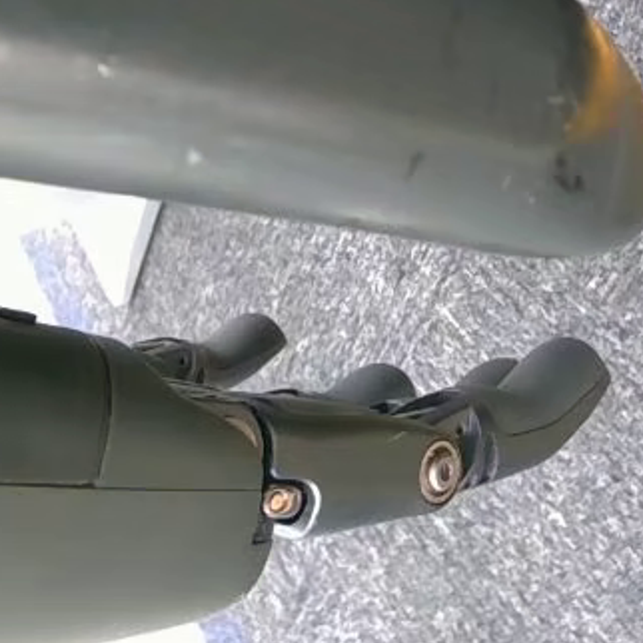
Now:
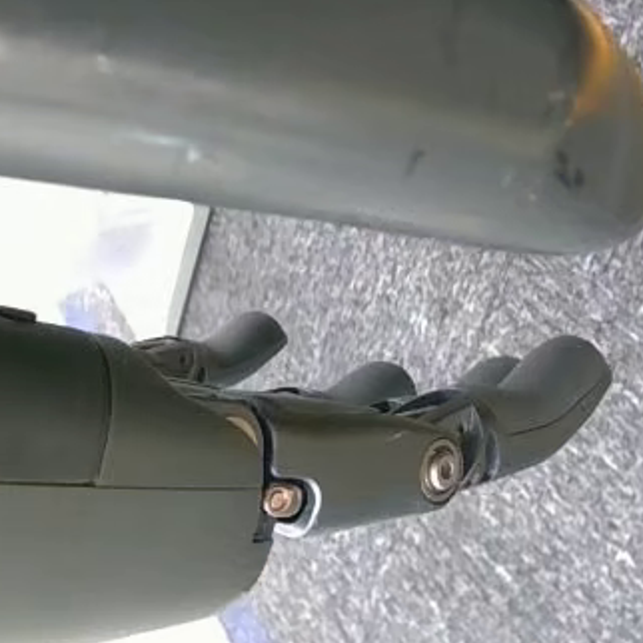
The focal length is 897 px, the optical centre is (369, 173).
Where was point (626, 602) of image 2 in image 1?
[555, 558]
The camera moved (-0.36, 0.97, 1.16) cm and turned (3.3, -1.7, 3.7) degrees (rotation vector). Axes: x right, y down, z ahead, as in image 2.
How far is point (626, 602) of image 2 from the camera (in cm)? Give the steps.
In image 1: (555, 558)
Lens distortion: small
With the camera's turn undone = (555, 558) rotated by (-3.3, 1.7, -3.7) degrees = (615, 610)
Shift in x = 615 - 626 = -11 px
Pixels from centre = 615 - 369 = 246 px
Depth = (focal length * move right - pixels from centre * move ahead) / shift = (897 * (-0.36) - 246 * 1.16) / (-11) = (-322.92 - 285.36) / (-11) = -608.28 / (-11) = 55.3 cm
